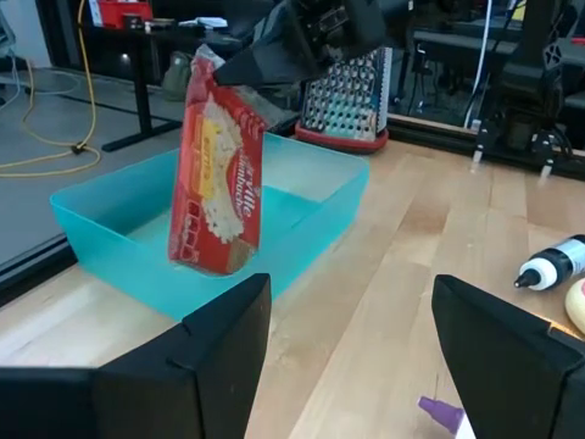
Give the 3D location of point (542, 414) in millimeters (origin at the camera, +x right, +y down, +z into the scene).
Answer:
(40, 31, 60)

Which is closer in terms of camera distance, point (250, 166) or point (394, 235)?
point (250, 166)

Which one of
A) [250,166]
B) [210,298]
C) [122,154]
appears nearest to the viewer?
[210,298]

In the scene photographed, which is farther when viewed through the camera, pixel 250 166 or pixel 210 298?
pixel 250 166

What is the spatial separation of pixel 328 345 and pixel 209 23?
257.2cm

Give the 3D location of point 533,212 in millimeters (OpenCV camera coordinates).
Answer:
(320, -9, 504)

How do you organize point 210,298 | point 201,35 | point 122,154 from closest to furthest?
point 210,298, point 201,35, point 122,154

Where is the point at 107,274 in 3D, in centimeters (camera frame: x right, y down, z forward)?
(-15.2, 4.6, 33.3)

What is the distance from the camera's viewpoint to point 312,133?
0.653 meters

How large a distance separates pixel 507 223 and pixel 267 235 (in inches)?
11.75

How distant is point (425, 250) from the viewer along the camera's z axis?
412 millimetres

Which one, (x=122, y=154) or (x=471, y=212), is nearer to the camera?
(x=471, y=212)

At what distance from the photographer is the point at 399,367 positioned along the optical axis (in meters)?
0.279

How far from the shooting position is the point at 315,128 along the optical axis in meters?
0.658

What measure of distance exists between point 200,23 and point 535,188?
242.5cm

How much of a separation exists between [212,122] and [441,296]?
0.741ft

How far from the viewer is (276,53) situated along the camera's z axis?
298 mm

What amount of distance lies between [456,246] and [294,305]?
0.204m

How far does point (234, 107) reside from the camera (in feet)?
0.986

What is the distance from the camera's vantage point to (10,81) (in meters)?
3.703

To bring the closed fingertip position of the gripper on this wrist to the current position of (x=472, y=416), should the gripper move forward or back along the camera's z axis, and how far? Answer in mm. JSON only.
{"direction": "back", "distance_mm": 26}

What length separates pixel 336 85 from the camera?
24.33 inches

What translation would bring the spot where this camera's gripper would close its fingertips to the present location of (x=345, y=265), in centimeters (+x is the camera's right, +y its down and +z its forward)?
(3.6, 2.4, 27.4)

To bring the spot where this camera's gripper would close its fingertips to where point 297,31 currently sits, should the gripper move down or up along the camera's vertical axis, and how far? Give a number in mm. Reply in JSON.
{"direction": "up", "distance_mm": 159}

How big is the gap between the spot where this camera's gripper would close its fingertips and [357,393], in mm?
181

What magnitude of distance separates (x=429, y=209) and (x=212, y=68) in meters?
0.328

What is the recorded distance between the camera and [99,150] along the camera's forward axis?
276.8 centimetres
